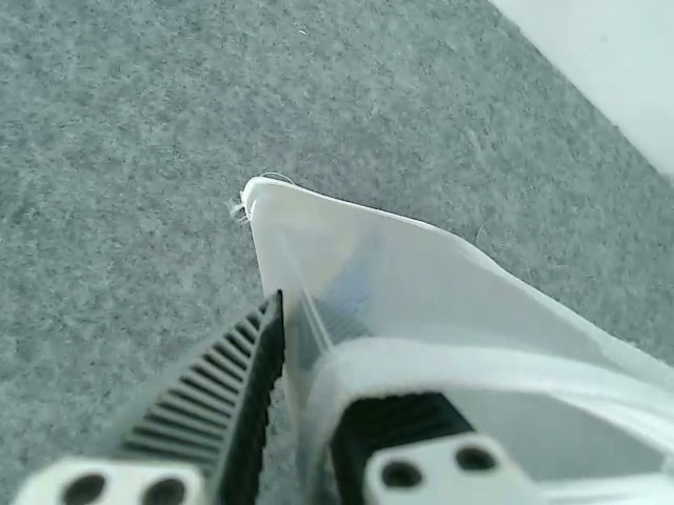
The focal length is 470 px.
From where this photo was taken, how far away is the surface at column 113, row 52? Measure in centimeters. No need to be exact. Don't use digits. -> twenty-seven centimetres
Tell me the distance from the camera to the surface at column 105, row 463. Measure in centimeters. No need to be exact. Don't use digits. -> seven centimetres
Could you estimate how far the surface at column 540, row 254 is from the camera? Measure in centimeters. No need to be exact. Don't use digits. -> thirty-six centimetres
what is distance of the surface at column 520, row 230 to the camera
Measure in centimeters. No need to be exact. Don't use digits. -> thirty-six centimetres
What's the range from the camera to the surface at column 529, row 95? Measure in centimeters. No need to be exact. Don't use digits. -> thirty-eight centimetres
